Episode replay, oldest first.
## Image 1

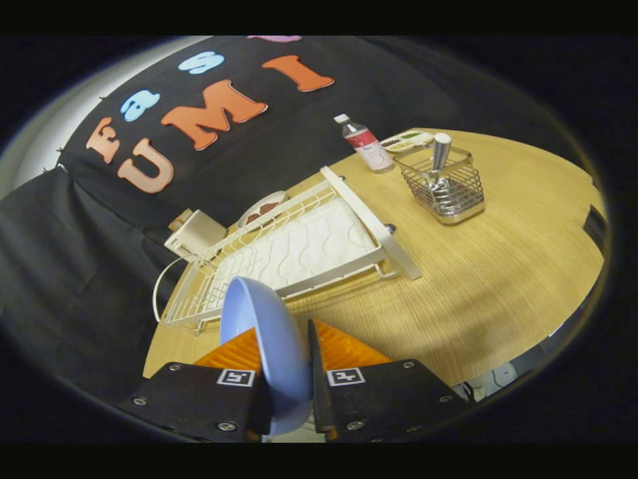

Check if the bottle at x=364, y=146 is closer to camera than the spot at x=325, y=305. No.
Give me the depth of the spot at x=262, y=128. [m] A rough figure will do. 0.64
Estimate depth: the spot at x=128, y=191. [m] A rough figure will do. 0.67
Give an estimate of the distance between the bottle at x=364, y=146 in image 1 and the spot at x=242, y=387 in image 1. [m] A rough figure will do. 0.49
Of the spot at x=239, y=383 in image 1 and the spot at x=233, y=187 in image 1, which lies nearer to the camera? spot at x=239, y=383 in image 1
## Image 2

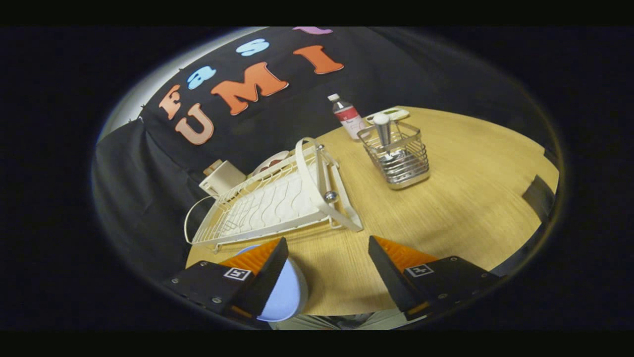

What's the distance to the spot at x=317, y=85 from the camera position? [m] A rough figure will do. 0.60
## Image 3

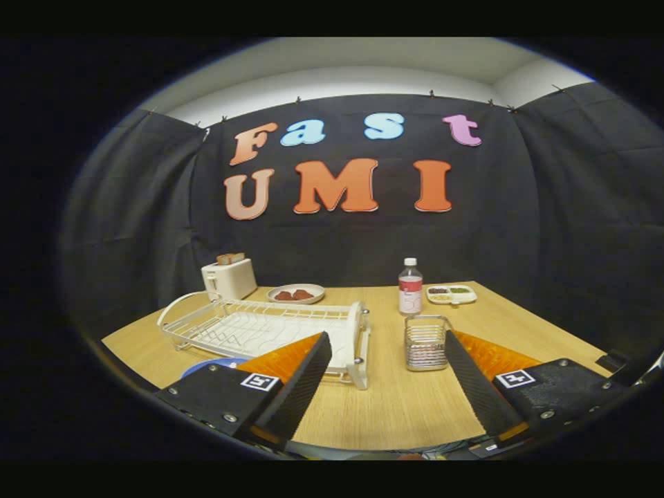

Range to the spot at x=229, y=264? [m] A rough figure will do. 0.76
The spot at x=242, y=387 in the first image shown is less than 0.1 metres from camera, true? Yes.
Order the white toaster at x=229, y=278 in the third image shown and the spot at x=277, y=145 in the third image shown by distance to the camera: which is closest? white toaster at x=229, y=278 in the third image shown
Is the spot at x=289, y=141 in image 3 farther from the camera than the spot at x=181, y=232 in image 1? Yes.
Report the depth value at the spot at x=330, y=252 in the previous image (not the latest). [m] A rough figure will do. 0.20
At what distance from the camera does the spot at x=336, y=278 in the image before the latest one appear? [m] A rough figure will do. 0.16
